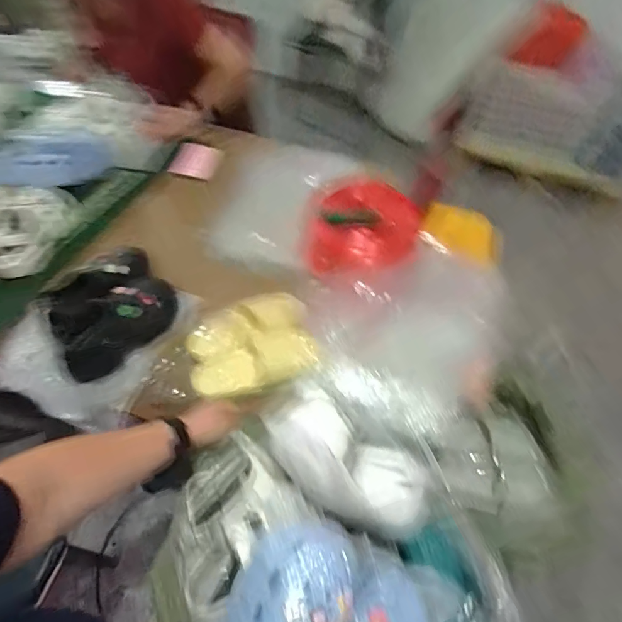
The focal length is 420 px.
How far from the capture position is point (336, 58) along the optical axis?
214.4 cm

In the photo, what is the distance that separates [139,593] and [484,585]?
3.337 feet

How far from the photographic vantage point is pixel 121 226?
1102 mm

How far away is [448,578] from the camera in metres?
0.52

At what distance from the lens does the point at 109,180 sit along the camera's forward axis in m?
1.10

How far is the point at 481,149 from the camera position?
2216 millimetres

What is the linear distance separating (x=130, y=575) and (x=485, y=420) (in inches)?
41.93

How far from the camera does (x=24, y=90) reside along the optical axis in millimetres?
1278

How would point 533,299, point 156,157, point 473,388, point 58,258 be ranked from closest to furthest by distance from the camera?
point 58,258
point 473,388
point 156,157
point 533,299

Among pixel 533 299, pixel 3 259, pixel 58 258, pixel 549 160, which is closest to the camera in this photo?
pixel 3 259

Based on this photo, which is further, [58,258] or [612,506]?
[612,506]

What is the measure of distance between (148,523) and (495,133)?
2281 millimetres

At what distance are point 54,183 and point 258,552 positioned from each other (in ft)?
3.44

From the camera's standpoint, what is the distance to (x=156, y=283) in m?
0.86

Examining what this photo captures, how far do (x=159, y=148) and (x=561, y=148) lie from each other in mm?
1872

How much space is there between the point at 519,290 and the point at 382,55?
1427 millimetres

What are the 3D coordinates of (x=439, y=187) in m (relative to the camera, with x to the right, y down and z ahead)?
(0.708, -0.680, 2.373)

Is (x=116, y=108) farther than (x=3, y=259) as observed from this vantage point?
Yes

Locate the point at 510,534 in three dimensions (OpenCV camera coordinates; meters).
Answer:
(0.470, 0.531, 0.981)

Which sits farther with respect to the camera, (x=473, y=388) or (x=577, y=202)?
(x=577, y=202)

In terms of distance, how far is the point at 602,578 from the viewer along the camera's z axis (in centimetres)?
117.4

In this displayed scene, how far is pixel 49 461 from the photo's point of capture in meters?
0.39

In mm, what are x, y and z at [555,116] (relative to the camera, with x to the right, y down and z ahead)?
(1141, -910, 2039)
